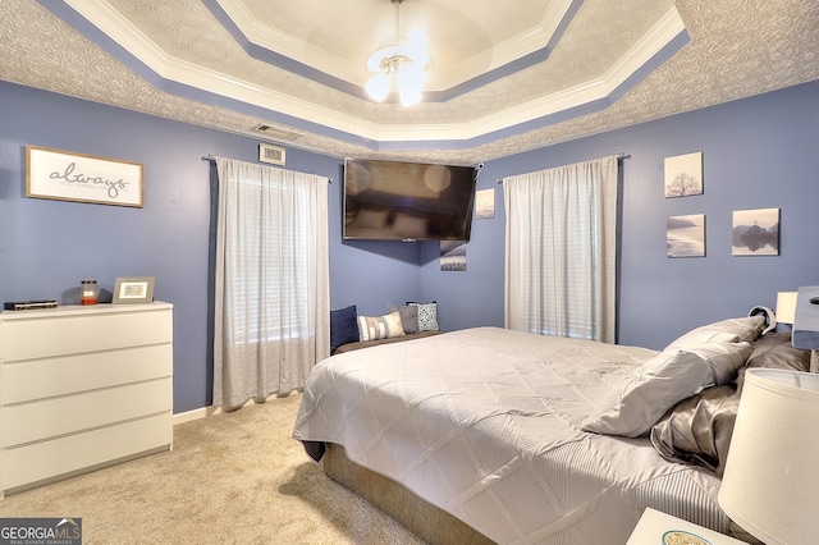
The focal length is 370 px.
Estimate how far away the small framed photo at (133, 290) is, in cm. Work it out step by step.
Edge pixels: (113, 290), (154, 289)
True span ≈ 30.7 cm
Span in the image = sqrt((154 - 113)^2 + (290 - 289)^2) = 41 px
Depth = focal length * true span / span in the image = 370 * 30.7 / 41 = 277.0 cm
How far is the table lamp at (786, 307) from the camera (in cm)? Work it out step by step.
Edge pixels: (788, 291), (784, 324)
True span ≈ 20.0 cm
Span in the image = sqrt((788 - 784)^2 + (324 - 291)^2) = 33 px
Depth = focal length * true span / span in the image = 370 * 20.0 / 33 = 224.2 cm
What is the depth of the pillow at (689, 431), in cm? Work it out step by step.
Edge pixels: (730, 385), (709, 471)
True span ≈ 27.3 cm
Span in the image = sqrt((730 - 709)^2 + (471 - 385)^2) = 89 px
Depth = focal length * true span / span in the image = 370 * 27.3 / 89 = 113.5 cm
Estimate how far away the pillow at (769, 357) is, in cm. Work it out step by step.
Edge pixels: (735, 380), (810, 358)
True span ≈ 28.3 cm
Span in the image = sqrt((810 - 735)^2 + (380 - 358)^2) = 78 px
Depth = focal length * true span / span in the image = 370 * 28.3 / 78 = 134.2 cm
